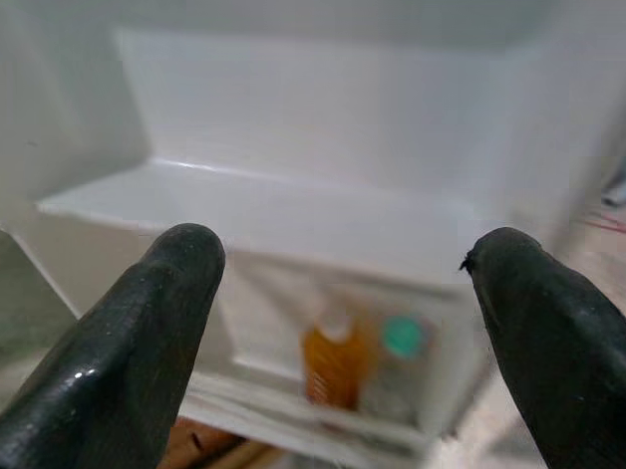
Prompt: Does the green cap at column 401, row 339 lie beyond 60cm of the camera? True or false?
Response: False

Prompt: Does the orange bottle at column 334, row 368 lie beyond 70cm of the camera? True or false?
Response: False

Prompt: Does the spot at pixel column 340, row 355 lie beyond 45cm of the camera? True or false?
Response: False

